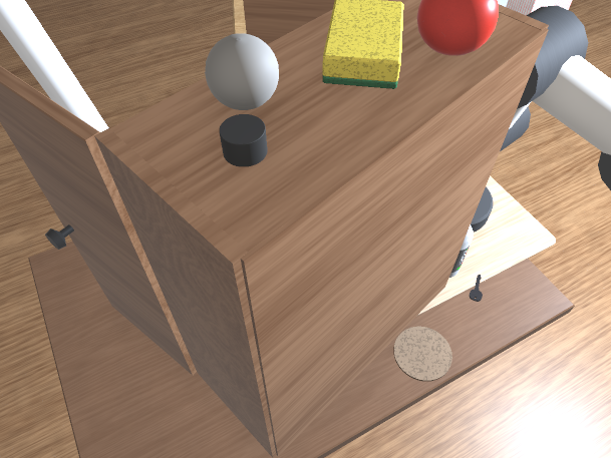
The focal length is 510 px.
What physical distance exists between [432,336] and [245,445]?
0.32 meters

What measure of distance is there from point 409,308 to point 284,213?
17.76 inches

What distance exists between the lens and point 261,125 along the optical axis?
364 millimetres

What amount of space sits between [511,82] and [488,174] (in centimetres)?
15.8

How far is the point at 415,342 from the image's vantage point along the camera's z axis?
78.3 centimetres

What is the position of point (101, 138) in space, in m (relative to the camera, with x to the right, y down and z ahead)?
(-0.155, -0.069, 0.389)

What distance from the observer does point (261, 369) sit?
0.46 m

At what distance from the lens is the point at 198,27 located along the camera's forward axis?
101.13 inches

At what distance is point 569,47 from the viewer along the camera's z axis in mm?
634

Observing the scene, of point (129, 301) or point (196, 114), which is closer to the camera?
point (196, 114)

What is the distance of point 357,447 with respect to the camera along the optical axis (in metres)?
1.33

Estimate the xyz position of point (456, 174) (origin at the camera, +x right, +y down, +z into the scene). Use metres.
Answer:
(0.159, -0.057, 0.536)

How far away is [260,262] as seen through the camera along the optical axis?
1.100 feet

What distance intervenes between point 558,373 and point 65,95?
1423 mm

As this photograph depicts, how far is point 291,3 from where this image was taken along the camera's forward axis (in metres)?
0.60

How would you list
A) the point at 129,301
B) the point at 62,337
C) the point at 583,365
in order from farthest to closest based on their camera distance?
1. the point at 583,365
2. the point at 62,337
3. the point at 129,301

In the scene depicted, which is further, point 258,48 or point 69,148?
point 69,148
